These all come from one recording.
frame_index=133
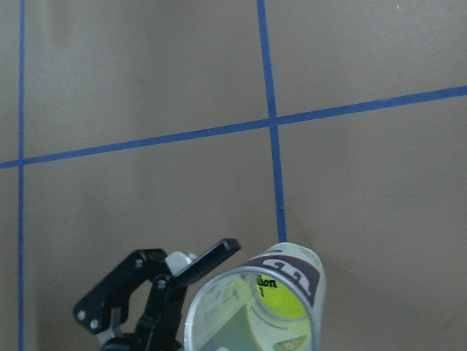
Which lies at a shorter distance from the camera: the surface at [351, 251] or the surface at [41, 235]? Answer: surface at [351, 251]
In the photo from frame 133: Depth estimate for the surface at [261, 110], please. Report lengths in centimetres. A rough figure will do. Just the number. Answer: 41
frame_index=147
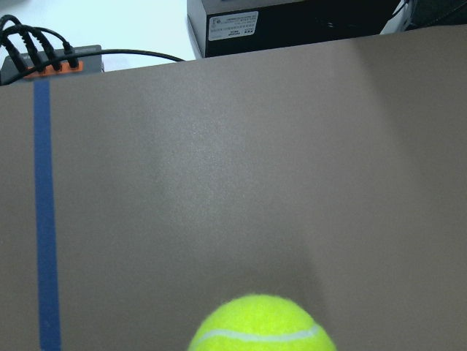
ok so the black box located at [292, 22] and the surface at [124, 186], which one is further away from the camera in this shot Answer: black box located at [292, 22]
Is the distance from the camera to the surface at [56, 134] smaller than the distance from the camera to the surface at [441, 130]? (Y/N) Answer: Y
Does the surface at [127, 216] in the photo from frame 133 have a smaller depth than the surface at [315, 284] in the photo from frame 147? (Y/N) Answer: N
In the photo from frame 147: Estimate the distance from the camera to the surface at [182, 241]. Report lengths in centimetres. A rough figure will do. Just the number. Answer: 20
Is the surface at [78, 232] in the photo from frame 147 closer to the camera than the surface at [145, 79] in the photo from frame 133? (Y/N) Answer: Y
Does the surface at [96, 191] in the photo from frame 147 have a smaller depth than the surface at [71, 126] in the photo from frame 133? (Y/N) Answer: Y
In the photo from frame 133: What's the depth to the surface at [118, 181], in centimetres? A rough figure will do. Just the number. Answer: 45
